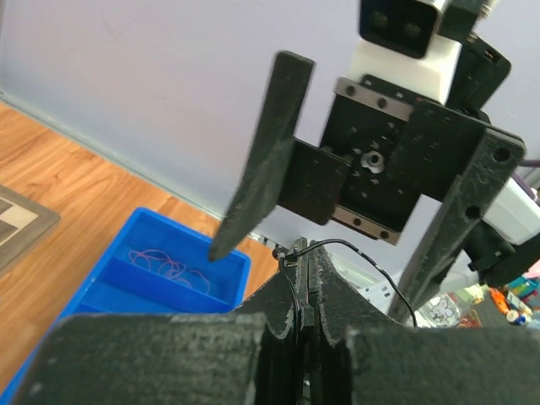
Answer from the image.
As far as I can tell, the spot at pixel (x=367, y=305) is 0.08 metres from the camera.
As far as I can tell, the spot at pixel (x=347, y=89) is 0.21 metres from the camera.
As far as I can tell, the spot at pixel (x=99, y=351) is 0.03 metres from the camera.
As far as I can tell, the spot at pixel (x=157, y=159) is 0.83 metres from the camera.
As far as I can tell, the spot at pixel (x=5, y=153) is 0.65 metres from the camera.
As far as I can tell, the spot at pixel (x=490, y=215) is 0.40 metres from the camera.
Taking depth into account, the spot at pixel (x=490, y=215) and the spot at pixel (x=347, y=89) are 0.29 metres apart.
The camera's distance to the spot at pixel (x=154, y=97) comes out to 0.76 metres.
